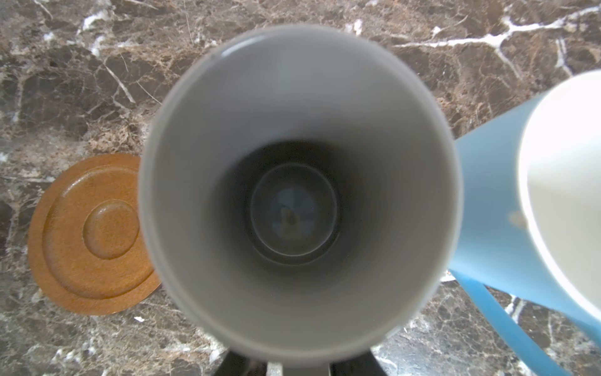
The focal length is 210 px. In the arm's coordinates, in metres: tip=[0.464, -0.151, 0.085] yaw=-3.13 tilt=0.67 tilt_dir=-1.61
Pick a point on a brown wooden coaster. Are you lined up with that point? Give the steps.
Brown wooden coaster: pixel (92, 270)
Going straight down, the gripper lands at: (291, 278)
Offset right in the picture ≈ -0.145 m
Offset up in the picture ≈ 0.009 m
Picture right, in the arm's axes = (cos(yaw), sin(yaw)) = (cos(-3.13), sin(-3.13)) = (-1.000, -0.012)
Picture up, in the arm's axes = (-sin(yaw), cos(yaw)) = (0.012, -1.000)
Move = offset right · picture right + offset up · picture up = -0.145 · (-1.000, -0.012) + 0.009 · (0.012, -1.000) = (0.145, -0.007) m
Goal = tip + move = (0.464, -0.151) + (0.145, -0.007) = (0.609, -0.158) m
Distance to move = √(0.145² + (-0.007)²) = 0.145 m
Lined up (within 0.02 m)? 0.145 ≥ 0.02, so no
